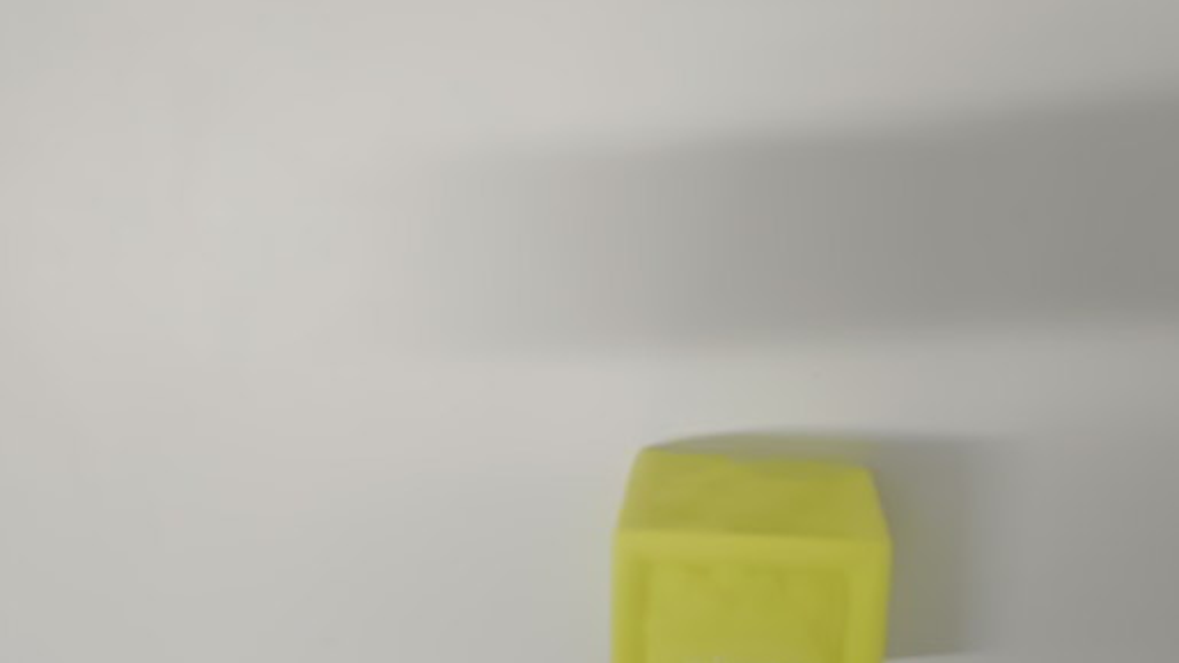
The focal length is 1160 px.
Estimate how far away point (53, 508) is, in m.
0.28
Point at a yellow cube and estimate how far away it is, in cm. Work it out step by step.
Pixel: (751, 560)
Edges: (615, 614), (883, 633)
Apparent size = sqrt((883 - 615)**2 + (633 - 614)**2) = 269 px
Actual size ~ 5.2 cm
Distance = focal length * actual size / apparent size = 1160 * 5.2 / 269 = 22.4 cm
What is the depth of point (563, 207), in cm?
25.5
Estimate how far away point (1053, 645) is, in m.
0.28
